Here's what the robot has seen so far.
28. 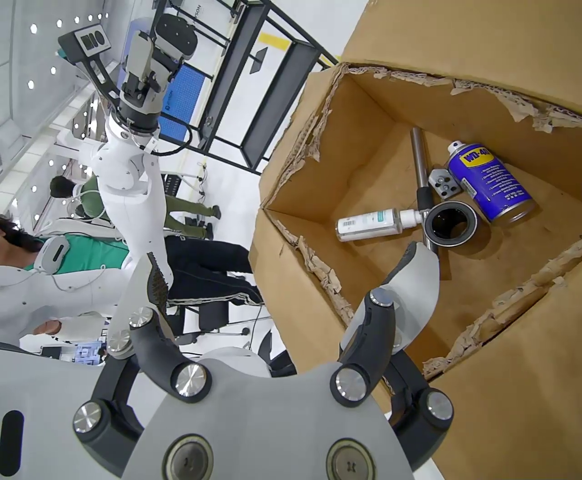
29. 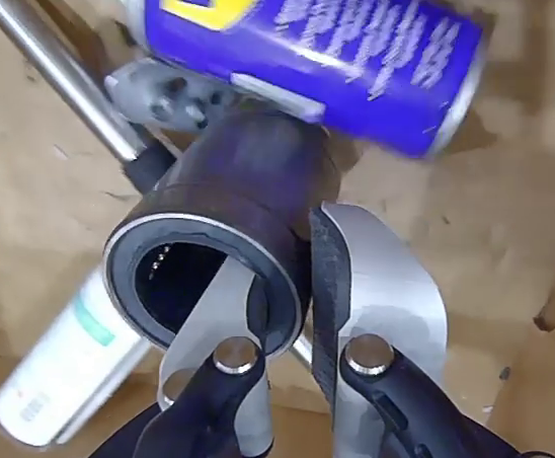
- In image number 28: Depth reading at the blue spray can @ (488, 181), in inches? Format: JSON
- {"value_in": 8.6}
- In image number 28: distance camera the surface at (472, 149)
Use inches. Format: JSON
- {"value_in": 9.3}
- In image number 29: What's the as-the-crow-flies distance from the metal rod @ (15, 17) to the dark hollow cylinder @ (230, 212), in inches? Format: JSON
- {"value_in": 4.7}
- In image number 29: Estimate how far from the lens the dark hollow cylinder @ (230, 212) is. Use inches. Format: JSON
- {"value_in": 4.2}
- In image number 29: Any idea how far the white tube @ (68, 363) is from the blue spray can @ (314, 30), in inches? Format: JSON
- {"value_in": 6.0}
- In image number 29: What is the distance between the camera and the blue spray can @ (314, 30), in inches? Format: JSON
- {"value_in": 4.9}
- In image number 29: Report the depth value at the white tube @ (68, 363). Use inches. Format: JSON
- {"value_in": 7.7}
